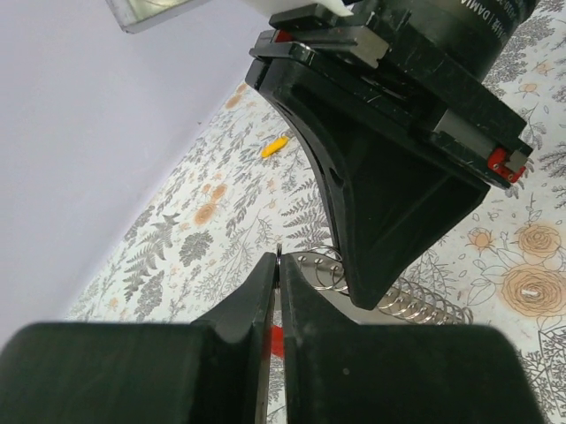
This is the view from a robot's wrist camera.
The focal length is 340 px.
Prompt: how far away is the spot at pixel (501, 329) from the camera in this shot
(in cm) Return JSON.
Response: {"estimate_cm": 23.7}

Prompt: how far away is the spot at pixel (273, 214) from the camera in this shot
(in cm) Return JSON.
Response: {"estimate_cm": 43.4}

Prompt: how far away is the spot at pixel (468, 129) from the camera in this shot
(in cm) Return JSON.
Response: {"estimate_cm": 11.3}

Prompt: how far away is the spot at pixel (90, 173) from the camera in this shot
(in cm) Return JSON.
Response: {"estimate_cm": 58.5}

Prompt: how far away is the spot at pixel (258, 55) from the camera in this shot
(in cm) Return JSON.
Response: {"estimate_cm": 12.9}

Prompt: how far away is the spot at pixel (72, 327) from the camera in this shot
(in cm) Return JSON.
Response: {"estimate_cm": 3.5}

